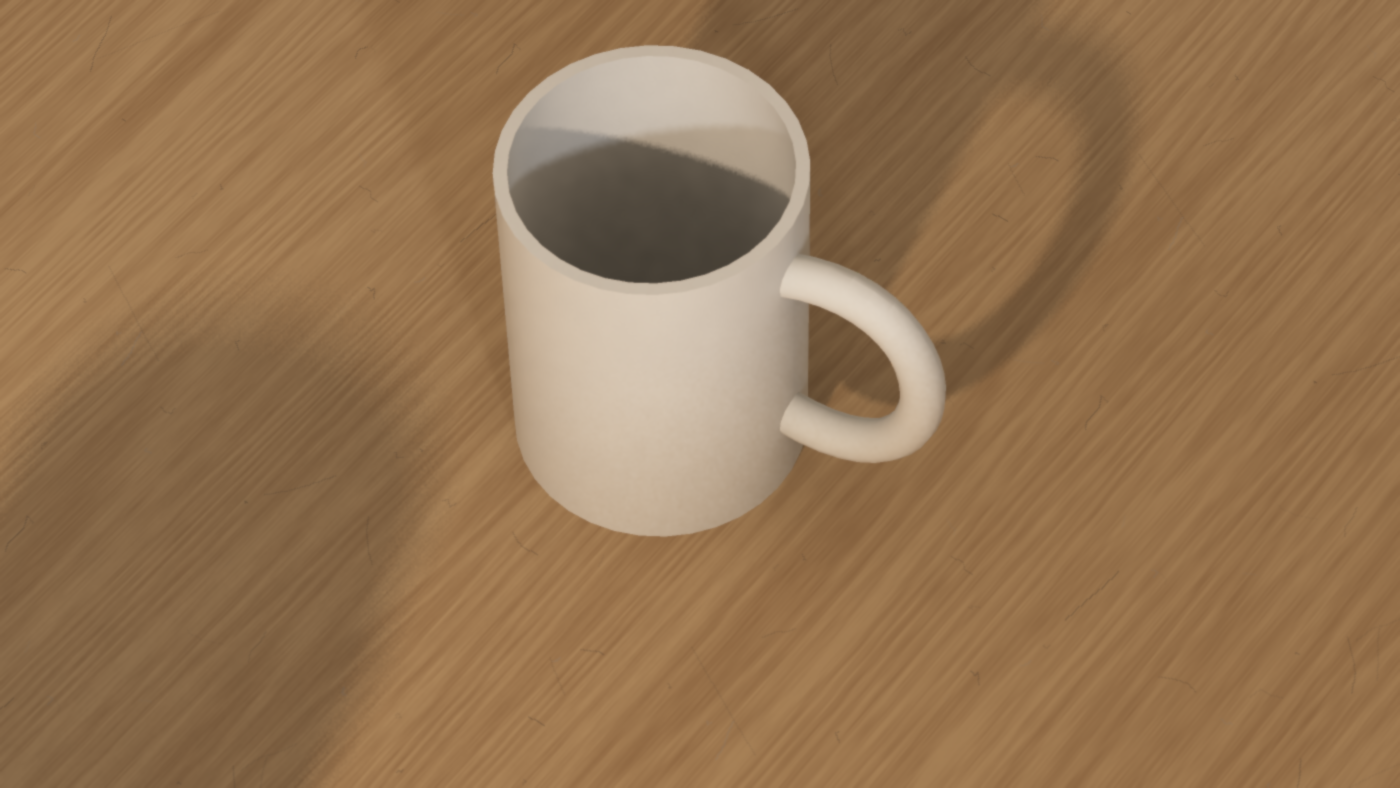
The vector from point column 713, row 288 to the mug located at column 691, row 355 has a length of 2.2 cm.
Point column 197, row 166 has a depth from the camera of 102.4 cm.
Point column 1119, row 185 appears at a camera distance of 101.7 cm.
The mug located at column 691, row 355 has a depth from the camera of 90.6 cm.
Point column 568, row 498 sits 96.1 cm from the camera.
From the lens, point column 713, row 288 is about 88.9 cm away.
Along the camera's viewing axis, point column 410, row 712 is 93.5 cm out.
